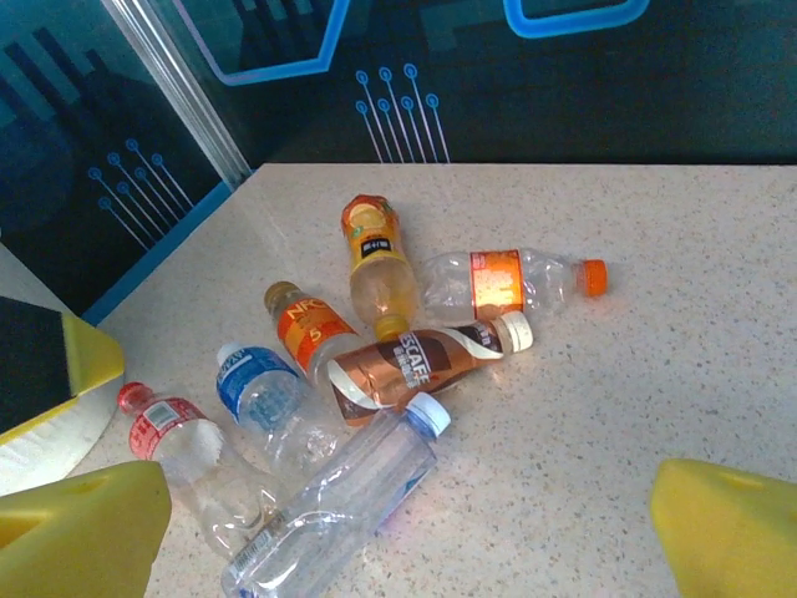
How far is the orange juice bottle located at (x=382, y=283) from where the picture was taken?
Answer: about 44 cm
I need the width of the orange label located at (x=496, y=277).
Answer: about 4 cm
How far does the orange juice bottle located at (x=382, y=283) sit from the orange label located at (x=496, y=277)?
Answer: about 10 cm
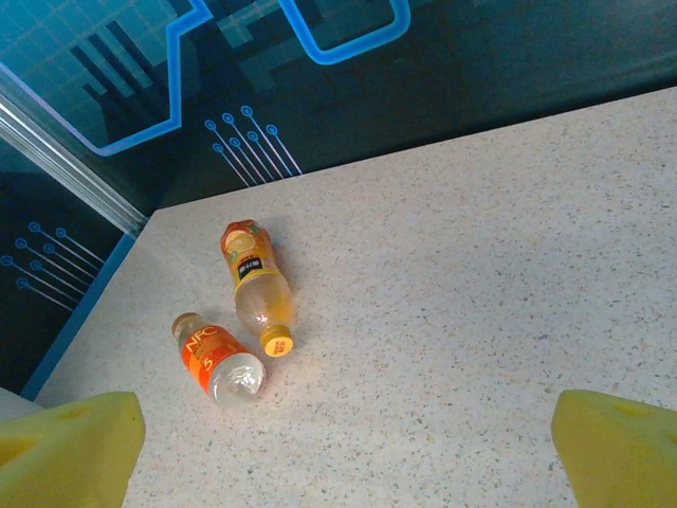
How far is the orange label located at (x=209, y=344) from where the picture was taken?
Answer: about 42 cm
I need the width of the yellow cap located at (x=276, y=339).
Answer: about 3 cm
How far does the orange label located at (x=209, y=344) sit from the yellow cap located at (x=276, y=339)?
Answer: about 7 cm
